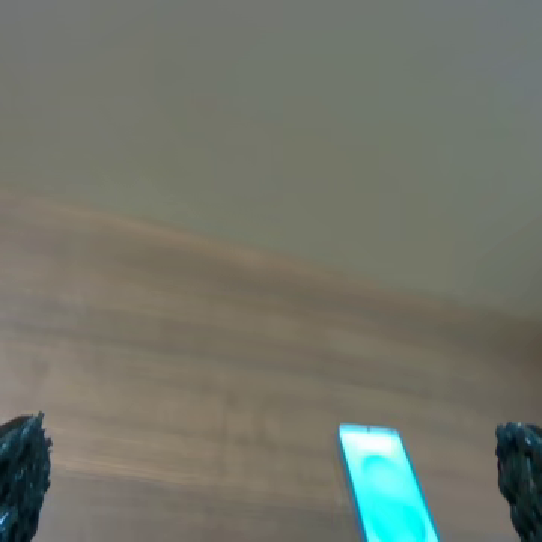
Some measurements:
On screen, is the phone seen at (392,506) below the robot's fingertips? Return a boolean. True.
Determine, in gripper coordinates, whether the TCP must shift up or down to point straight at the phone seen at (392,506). Down.
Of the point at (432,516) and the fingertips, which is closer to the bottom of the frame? The point at (432,516).
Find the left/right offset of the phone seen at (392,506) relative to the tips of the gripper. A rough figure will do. Right: 9 centimetres.
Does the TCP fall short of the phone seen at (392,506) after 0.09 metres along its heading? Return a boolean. True
